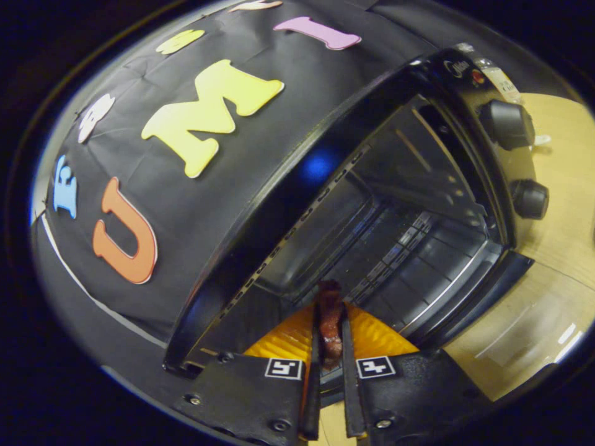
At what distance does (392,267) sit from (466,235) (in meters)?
0.088

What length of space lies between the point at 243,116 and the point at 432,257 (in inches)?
19.69

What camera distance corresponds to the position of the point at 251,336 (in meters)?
0.175

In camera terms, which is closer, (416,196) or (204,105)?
(416,196)

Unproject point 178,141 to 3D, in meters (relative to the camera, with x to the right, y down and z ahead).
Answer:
(-0.324, -0.239, 0.407)

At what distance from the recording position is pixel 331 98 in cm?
40.9

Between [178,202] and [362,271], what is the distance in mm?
451

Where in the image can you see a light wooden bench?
[554,272]

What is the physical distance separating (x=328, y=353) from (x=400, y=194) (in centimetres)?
20.5

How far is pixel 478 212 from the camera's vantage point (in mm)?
108

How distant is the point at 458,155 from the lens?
0.084 metres

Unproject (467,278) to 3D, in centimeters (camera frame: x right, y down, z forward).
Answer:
(13.5, 5.3, 11.2)

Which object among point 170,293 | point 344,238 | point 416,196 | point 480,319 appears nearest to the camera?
point 480,319

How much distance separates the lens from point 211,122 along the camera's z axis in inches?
15.99

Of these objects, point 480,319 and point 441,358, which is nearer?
point 441,358

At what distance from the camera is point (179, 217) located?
1.434 ft

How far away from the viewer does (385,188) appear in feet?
0.773

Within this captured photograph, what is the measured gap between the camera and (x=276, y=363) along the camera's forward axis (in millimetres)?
62
